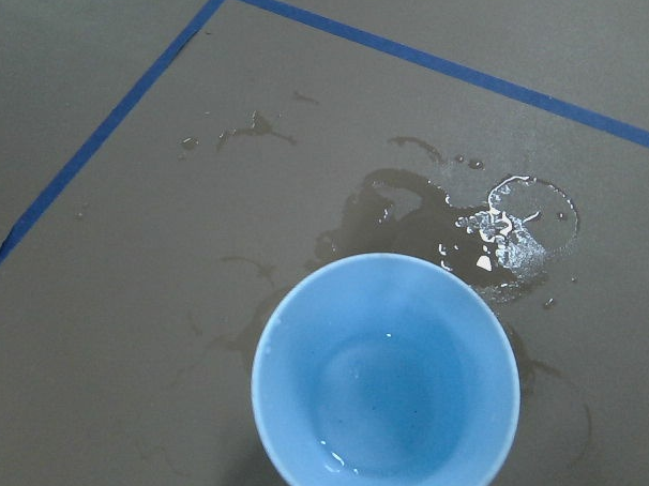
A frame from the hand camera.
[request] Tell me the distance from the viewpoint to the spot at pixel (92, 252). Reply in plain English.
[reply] The distance between the lens and the spot at pixel (92, 252) is 258 mm.
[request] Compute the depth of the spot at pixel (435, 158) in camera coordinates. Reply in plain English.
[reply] In this image, the depth of the spot at pixel (435, 158) is roughly 266 mm.
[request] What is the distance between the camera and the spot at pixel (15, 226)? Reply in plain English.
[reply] The estimated depth of the spot at pixel (15, 226) from the camera is 267 mm.
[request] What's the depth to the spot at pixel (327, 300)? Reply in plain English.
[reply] The depth of the spot at pixel (327, 300) is 174 mm.
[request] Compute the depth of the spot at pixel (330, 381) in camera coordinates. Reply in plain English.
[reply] The depth of the spot at pixel (330, 381) is 212 mm.
